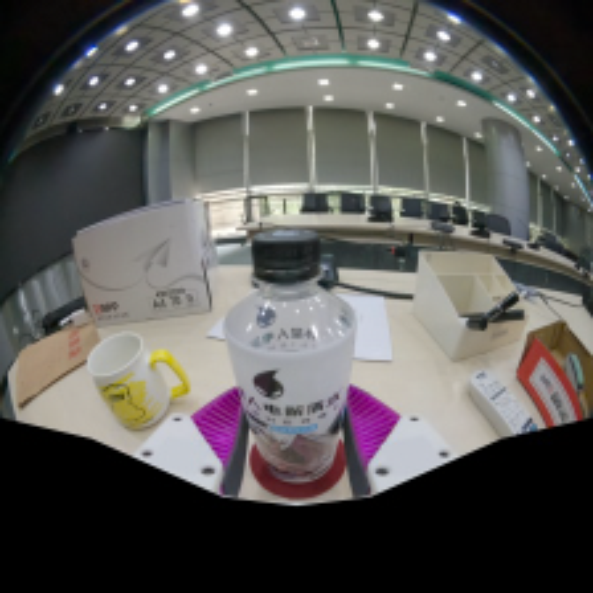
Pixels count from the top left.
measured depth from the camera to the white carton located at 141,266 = 0.362 m
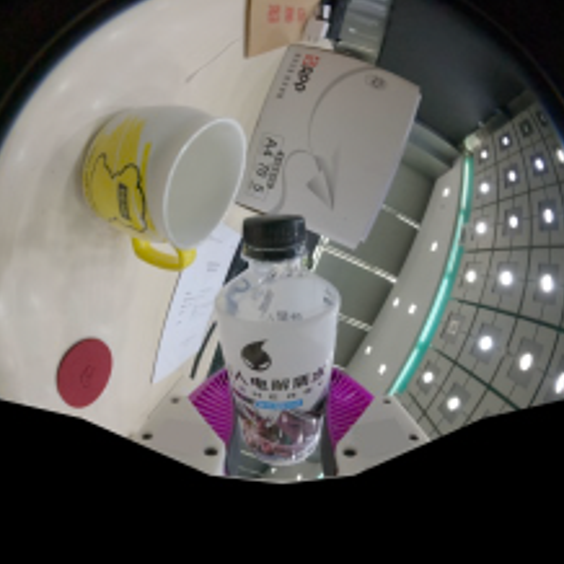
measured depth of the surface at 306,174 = 0.306 m
